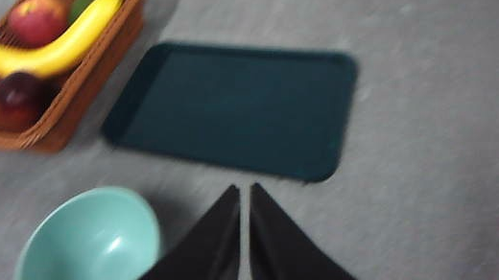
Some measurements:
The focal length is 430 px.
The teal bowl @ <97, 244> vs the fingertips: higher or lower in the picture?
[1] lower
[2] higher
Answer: [1] lower
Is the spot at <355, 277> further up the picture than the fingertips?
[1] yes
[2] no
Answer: [2] no
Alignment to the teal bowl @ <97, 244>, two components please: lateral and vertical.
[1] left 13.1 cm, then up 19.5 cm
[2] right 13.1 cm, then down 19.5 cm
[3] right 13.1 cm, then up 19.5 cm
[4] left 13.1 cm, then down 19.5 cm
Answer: [4] left 13.1 cm, then down 19.5 cm
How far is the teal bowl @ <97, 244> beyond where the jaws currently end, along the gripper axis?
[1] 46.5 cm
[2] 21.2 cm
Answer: [2] 21.2 cm
